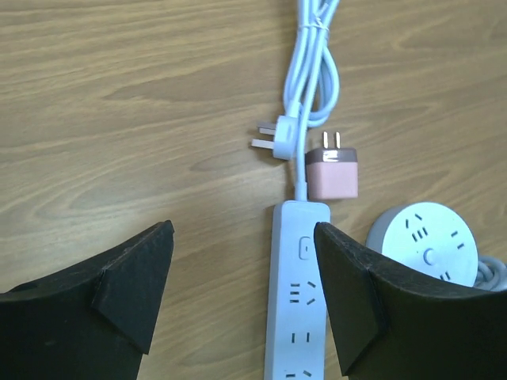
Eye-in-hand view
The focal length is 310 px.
Is the robot's gripper left of the pink plug adapter in this frame?

Yes.

Alignment check: must the power strip move left or right in the picture to be in line with the fixed gripper?

left

In the image, should the pink plug adapter move up or down to reach the power strip?

down

